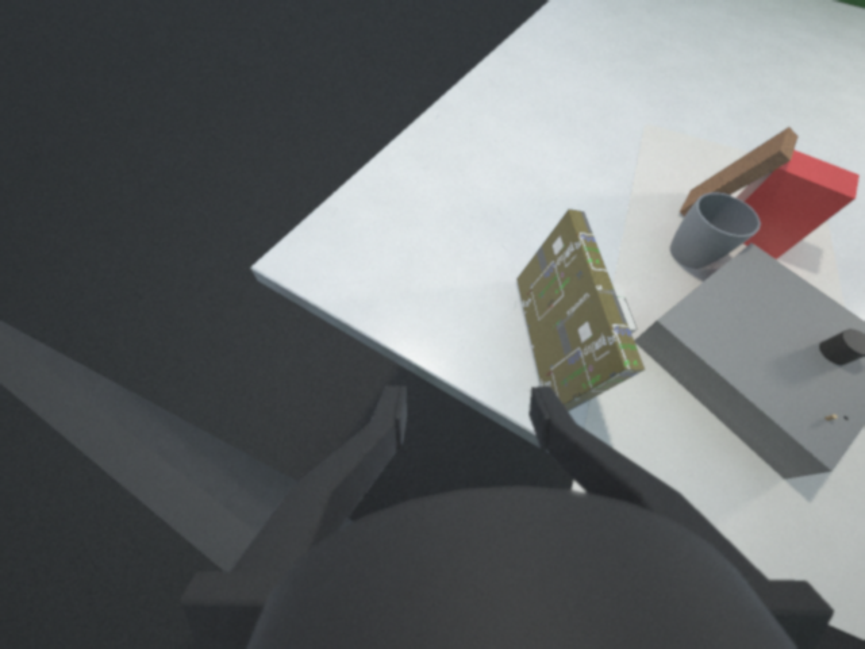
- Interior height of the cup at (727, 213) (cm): 6.6
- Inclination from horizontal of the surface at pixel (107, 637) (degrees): 0
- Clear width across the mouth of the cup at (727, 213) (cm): 6.7
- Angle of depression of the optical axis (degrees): 60
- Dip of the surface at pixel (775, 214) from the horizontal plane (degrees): 90
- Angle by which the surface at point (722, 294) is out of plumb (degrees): 90
